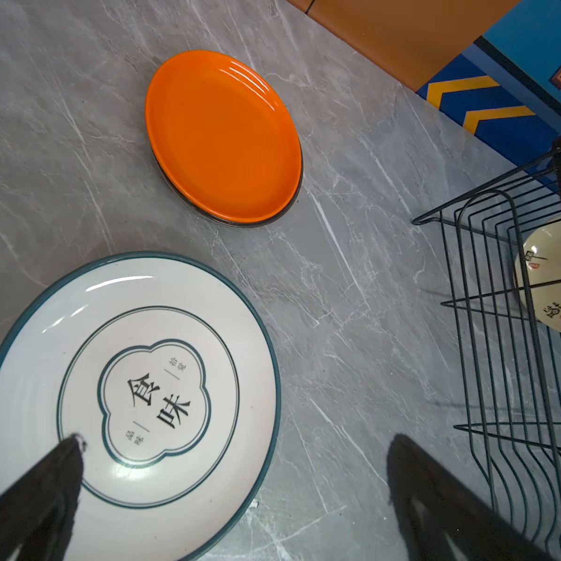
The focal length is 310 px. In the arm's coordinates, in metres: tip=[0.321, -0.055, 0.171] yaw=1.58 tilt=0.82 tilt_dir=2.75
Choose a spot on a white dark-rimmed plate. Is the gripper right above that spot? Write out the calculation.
White dark-rimmed plate: pixel (133, 384)
Where the gripper would land: (158, 408)
Error right in the image ≈ -0.017 m
Error up in the image ≈ 0.015 m
Image right, in the arm's axes = (cos(yaw), sin(yaw)) = (cos(1.58), sin(1.58)) = (-0.009, 1.000)
Image up, in the arm's axes = (-sin(yaw), cos(yaw)) = (-1.000, -0.009)
Move = error right × image right + error up × image up = -0.017 × (-0.009, 1.000) + 0.015 × (-1.000, -0.009) = (-0.015, -0.017) m
Goal = tip + move = (0.321, -0.055) + (-0.015, -0.017) = (0.306, -0.072) m
Distance to move = √((-0.015)² + (-0.017)²) = 0.023 m
Lined up (within 0.02 m)? 0.023 ≥ 0.02, so no
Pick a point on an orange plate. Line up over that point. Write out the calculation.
Orange plate: pixel (223, 136)
Where the gripper would land: (158, 408)
Error right in the image ≈ 0.049 m
Error up in the image ≈ 0.221 m
Image right, in the arm's axes = (cos(yaw), sin(yaw)) = (cos(1.58), sin(1.58)) = (-0.009, 1.000)
Image up, in the arm's axes = (-sin(yaw), cos(yaw)) = (-1.000, -0.009)
Move = error right × image right + error up × image up = 0.049 × (-0.009, 1.000) + 0.221 × (-1.000, -0.009) = (-0.221, 0.047) m
Goal = tip + move = (0.321, -0.055) + (-0.221, 0.047) = (0.100, -0.008) m
Distance to move = √((-0.221)² + 0.047²) = 0.226 m
Lined up before moving (within 0.02 m)? 0.226 ≥ 0.02, so no
